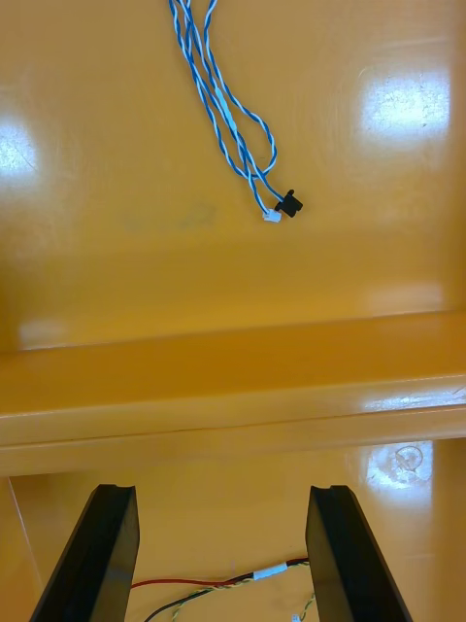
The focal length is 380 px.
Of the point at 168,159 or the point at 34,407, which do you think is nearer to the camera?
the point at 34,407

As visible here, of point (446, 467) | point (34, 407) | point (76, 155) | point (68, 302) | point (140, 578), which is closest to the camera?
point (34, 407)

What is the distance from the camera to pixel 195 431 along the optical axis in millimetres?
161

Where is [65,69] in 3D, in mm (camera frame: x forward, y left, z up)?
(179, 75, 114)

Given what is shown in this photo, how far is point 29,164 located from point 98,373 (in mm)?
110

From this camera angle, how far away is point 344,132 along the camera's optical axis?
0.614ft

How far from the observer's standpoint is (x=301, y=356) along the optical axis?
0.18 metres

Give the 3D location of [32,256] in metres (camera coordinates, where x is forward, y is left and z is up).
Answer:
(0.204, 0.103, 0.029)

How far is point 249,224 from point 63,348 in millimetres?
125

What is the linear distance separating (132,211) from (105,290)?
1.78 inches

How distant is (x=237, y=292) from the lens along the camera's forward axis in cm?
21.0

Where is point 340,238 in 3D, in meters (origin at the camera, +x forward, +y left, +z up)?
(0.202, -0.061, 0.038)

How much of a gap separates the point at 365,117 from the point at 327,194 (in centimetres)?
4.0

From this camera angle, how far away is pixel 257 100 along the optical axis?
0.600 ft

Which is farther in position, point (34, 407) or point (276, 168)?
point (276, 168)

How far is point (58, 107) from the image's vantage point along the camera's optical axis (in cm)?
18.4

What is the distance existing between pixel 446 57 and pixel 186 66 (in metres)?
0.12

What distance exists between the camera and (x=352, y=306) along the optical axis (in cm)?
21.3

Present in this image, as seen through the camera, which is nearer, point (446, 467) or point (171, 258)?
point (171, 258)

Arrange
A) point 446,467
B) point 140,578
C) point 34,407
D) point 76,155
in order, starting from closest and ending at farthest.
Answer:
point 34,407
point 76,155
point 446,467
point 140,578

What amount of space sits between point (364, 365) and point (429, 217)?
0.09 metres

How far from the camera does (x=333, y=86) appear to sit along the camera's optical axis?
0.18 m

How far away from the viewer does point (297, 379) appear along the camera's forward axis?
16.1 cm
